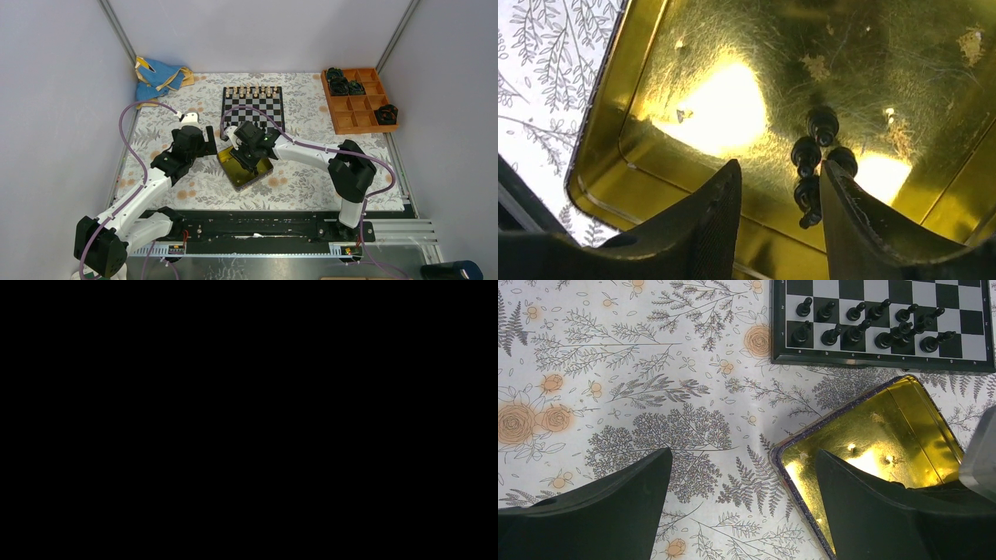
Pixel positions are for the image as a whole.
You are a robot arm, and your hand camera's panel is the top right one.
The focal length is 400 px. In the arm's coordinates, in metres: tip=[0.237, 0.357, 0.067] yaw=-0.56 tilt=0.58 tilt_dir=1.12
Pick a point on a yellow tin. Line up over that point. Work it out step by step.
Yellow tin: at (667, 5)
Where the gripper would land: (790, 122)
Offset right in the picture ≈ -0.060 m
Offset up in the picture ≈ 0.058 m
Picture right, in the arm's axes = (cos(yaw), sin(yaw)) = (cos(-0.56), sin(-0.56)) = (0.847, -0.531)
Picture up, in the arm's axes = (-sin(yaw), cos(yaw)) = (0.531, 0.847)
Move = offset right · picture right + offset up · picture up = -0.060 · (0.847, -0.531) + 0.058 · (0.531, 0.847) = (-0.020, 0.081) m
New position = tip + move = (0.237, 0.357) + (-0.020, 0.081) = (0.217, 0.438) m
Length of the move = √((-0.020)² + 0.081²) = 0.083 m
Lined up before moving (within 0.02 m)? 0.083 ≥ 0.02, so no
